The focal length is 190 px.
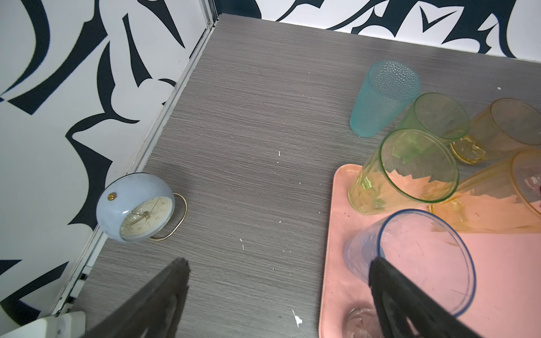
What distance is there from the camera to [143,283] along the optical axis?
0.930 ft

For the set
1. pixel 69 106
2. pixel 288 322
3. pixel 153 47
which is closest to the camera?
pixel 288 322

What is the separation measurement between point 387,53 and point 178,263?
596 mm

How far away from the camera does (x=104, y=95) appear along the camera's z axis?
0.33 metres

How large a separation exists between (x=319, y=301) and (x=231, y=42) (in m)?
0.56

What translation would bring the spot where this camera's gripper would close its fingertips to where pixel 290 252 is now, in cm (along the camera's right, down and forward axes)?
(2.3, 8.3, 20.6)

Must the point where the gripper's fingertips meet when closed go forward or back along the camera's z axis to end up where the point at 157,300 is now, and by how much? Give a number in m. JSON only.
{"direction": "back", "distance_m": 0.020}

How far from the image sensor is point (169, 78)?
478mm

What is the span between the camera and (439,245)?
0.621 ft

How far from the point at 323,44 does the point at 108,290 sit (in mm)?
632

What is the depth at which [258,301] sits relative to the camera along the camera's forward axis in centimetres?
27.5

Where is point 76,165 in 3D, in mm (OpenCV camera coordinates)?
(-333, 4, 313)

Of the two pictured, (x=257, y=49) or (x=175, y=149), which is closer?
(x=175, y=149)

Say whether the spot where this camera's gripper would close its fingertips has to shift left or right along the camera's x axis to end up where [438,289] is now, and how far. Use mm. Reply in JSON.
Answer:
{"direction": "right", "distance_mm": 158}

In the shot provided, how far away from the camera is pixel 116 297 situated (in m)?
0.28

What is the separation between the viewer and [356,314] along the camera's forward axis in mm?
240

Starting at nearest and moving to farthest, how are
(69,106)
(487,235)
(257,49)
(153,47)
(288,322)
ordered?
(288,322) < (69,106) < (487,235) < (153,47) < (257,49)

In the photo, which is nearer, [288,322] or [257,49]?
[288,322]

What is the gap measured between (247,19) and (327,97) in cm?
32.8

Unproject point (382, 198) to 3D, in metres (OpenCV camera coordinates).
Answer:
(0.128, 0.041, 0.229)

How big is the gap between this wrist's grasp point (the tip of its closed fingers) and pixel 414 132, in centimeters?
22.4

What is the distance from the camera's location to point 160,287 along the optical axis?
7.6cm

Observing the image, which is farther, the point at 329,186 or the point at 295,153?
the point at 295,153

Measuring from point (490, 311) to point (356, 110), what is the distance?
0.34 meters

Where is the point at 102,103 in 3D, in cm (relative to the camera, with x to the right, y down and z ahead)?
(-31.0, -9.8, 33.5)

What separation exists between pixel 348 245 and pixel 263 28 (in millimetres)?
538

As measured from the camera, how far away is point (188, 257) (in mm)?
297
